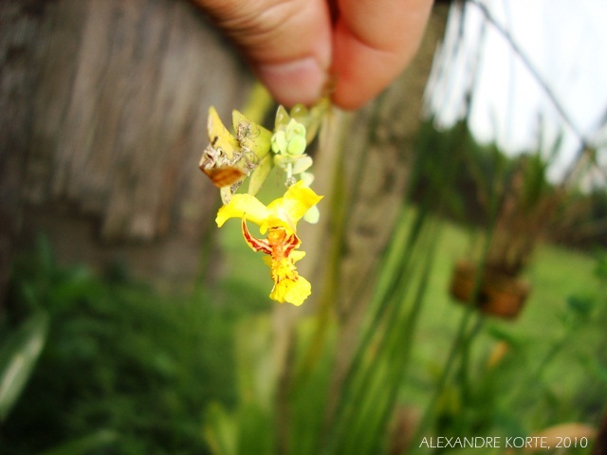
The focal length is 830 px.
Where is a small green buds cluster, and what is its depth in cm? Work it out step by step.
Position in the image: (293, 151)
Edge pixels: (282, 106), (309, 222)
Size in the image = √((309 − 282)² + (222 − 106)²) = 119 px
Real size ≈ 2.4 cm
Depth = focal length × real size ÷ size in the image = 830 × 2.4 ÷ 119 = 16.7 cm
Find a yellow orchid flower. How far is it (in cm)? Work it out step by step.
Position in the image: (276, 236)
Edge pixels: (254, 196), (297, 304)
Size in the image = √((297 − 254)² + (304 − 196)²) = 116 px
Real size ≈ 2.3 cm
Depth = focal length × real size ÷ size in the image = 830 × 2.3 ÷ 116 = 16.5 cm
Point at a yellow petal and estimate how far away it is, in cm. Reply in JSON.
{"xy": [294, 203], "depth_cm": 16.5}
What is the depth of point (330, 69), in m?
0.21
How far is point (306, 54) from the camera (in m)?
0.20
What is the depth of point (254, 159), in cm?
16.6
